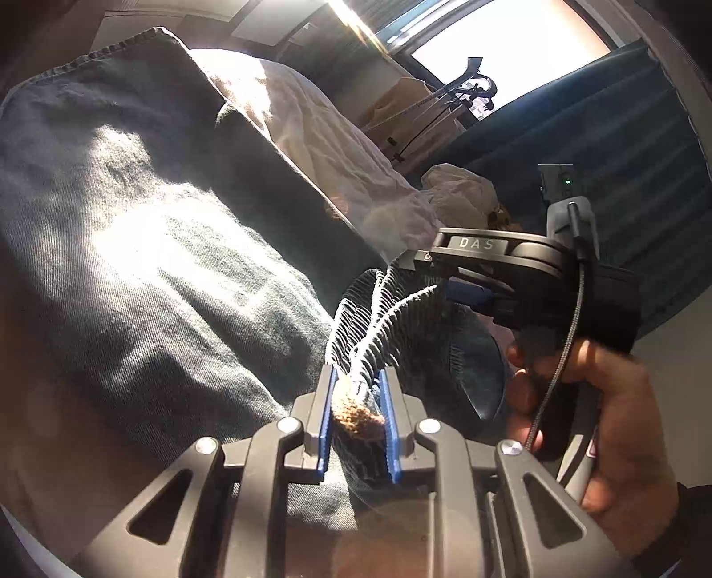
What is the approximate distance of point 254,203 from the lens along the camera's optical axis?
198mm

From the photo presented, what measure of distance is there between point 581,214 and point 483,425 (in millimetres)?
172

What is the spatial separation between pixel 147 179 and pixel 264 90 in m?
0.267

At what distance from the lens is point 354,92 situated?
3.851 ft

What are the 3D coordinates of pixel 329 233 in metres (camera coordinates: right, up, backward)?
(-0.023, 0.061, -0.234)

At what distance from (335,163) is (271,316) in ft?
0.826

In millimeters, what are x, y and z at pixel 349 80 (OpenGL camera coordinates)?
(-32, 1227, -1131)

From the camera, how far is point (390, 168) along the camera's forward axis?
45.5 centimetres

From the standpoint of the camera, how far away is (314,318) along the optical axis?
19.7cm

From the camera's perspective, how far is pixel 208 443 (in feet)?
0.216

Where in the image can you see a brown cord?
(356,414)

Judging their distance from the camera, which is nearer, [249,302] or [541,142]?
[249,302]

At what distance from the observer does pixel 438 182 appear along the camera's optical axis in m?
0.946

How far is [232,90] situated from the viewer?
233 millimetres

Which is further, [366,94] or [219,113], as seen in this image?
[366,94]

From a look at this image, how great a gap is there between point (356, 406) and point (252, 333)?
77 millimetres

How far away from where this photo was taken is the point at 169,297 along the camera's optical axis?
11.1 centimetres

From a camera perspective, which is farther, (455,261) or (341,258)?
(341,258)
